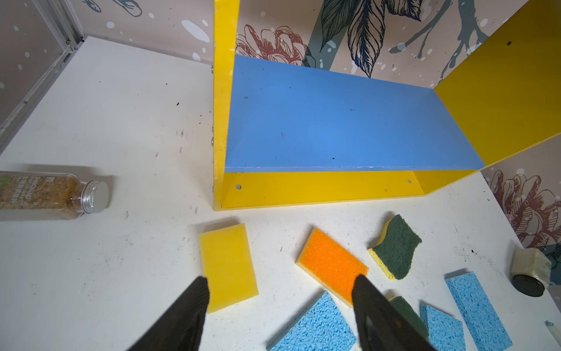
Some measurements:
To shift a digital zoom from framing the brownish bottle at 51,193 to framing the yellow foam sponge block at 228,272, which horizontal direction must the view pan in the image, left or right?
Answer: right
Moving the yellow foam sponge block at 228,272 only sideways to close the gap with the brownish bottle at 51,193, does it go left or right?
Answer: left
